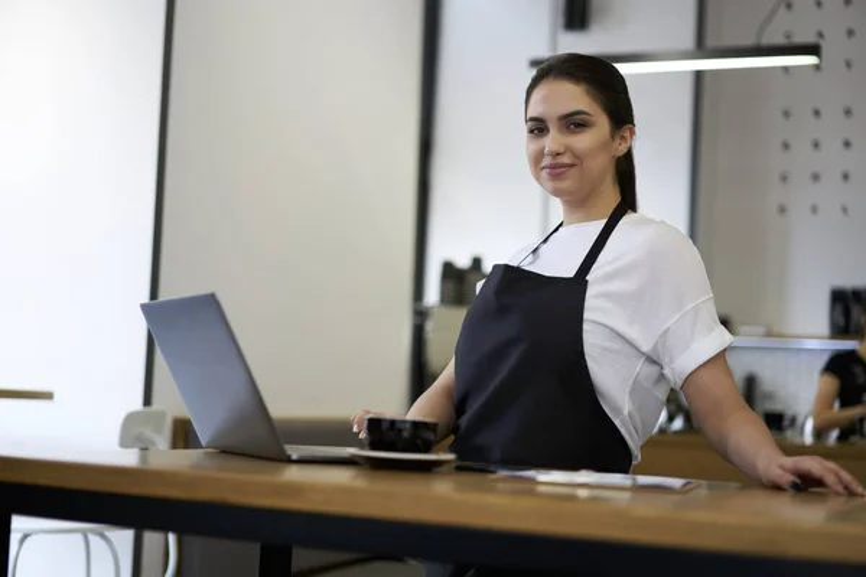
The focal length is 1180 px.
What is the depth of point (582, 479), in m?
1.326
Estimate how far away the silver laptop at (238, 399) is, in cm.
156.0
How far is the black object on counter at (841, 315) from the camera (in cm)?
689.5
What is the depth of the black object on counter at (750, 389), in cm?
694.1
